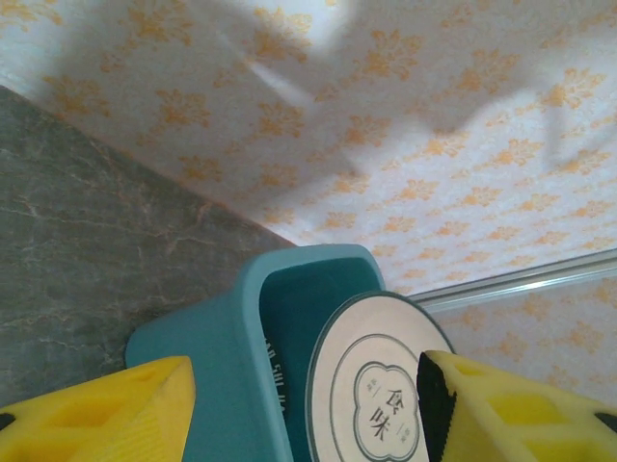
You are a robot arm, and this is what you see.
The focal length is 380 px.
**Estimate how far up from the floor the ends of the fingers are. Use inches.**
11.4

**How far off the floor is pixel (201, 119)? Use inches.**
3.9

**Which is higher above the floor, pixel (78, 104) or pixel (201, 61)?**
pixel (201, 61)

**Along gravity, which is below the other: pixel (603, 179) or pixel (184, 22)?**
pixel (184, 22)

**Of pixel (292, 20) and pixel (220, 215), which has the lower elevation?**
pixel (220, 215)

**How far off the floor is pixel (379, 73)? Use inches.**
10.5

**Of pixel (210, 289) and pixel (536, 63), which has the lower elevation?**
pixel (210, 289)

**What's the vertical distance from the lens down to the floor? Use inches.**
13.6

